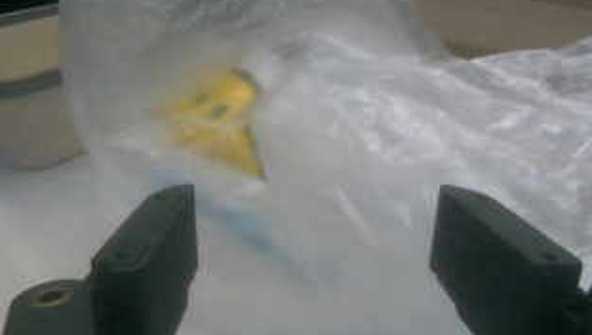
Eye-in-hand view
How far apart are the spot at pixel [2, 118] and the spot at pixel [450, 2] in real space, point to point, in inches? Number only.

60.0

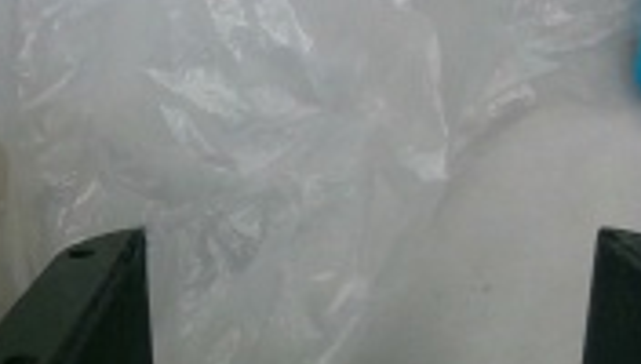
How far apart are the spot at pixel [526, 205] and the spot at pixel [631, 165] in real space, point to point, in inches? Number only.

0.9

